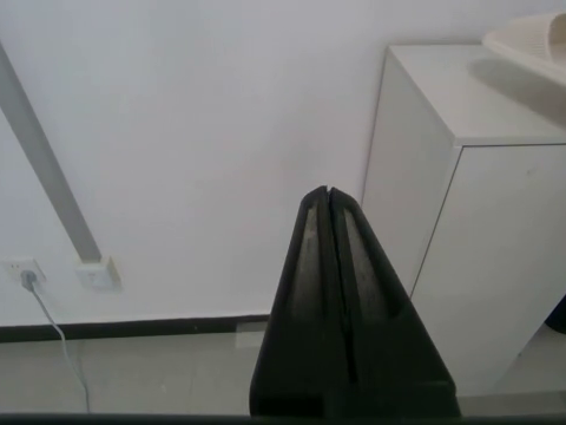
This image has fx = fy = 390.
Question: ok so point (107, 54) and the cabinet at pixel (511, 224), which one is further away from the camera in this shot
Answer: Point (107, 54).

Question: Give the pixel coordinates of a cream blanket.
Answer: Not found.

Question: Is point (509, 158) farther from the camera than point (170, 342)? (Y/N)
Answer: N.

